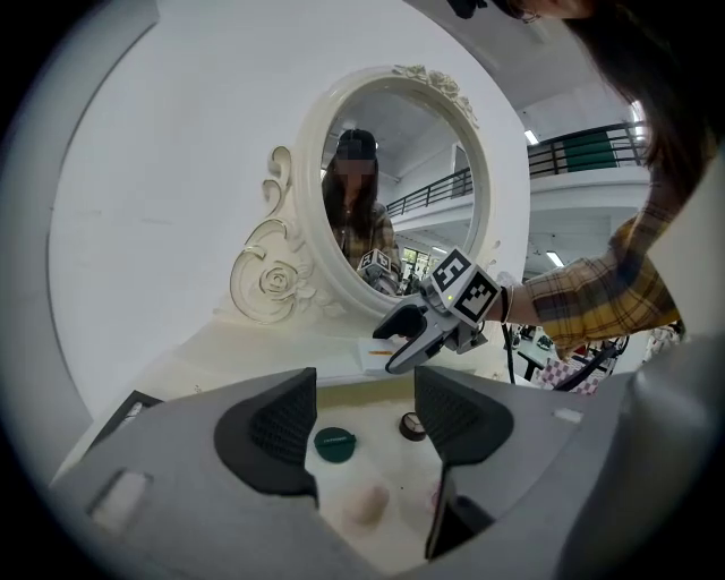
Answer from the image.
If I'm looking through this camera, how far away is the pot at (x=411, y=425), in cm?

Depth: 22 cm.

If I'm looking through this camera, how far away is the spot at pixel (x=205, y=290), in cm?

Depth: 24 cm.

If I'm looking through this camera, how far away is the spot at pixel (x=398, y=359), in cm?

Depth: 22 cm.

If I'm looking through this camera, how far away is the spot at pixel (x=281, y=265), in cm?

Depth: 26 cm.

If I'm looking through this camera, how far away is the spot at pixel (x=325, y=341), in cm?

Depth: 31 cm.

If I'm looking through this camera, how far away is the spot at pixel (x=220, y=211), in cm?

Depth: 23 cm.

